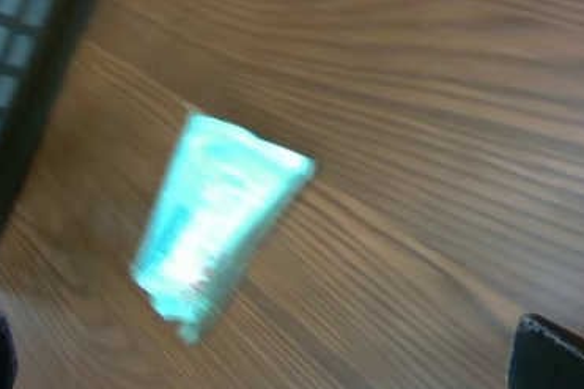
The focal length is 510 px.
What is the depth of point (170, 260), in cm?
29.5
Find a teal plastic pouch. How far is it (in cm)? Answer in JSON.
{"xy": [238, 177], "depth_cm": 29.3}
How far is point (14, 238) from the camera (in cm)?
45.9
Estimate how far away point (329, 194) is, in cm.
28.3
